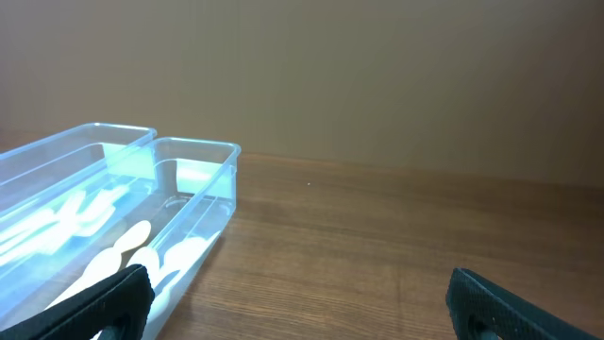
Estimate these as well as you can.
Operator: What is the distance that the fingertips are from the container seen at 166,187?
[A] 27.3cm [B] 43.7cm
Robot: [B]
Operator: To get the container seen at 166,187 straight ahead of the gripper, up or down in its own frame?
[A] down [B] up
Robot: [A]
